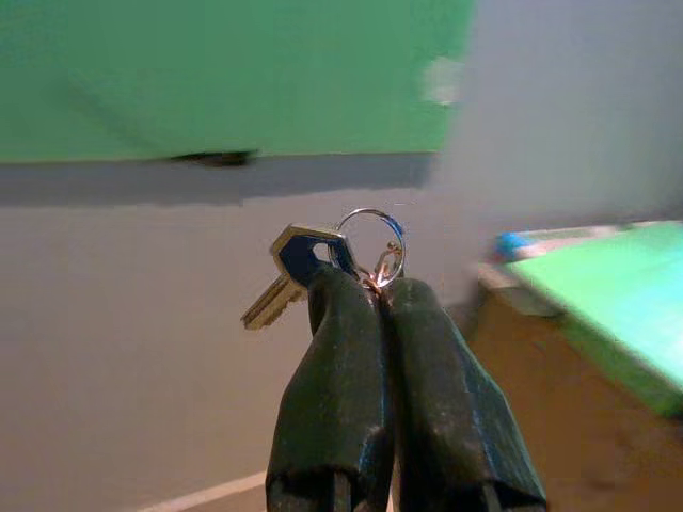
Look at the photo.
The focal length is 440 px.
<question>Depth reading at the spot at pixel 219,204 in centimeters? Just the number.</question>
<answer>47.7</answer>
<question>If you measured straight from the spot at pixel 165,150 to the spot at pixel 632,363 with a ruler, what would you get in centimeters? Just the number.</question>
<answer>51.7</answer>
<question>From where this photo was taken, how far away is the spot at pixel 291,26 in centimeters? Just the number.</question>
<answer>40.5</answer>
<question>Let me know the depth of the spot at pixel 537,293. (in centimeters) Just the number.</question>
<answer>53.6</answer>
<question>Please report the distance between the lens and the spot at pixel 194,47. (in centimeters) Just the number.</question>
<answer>38.4</answer>
